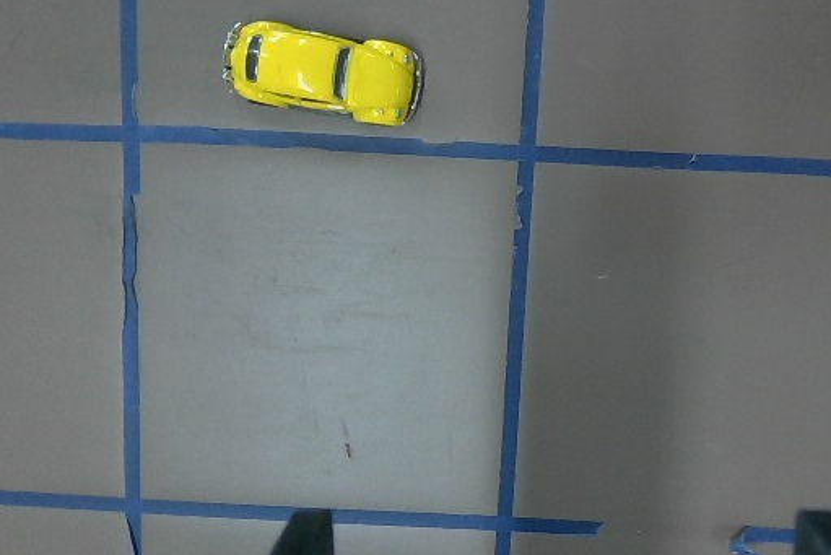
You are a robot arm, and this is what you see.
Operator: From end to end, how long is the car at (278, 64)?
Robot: Around 11.3 cm long.
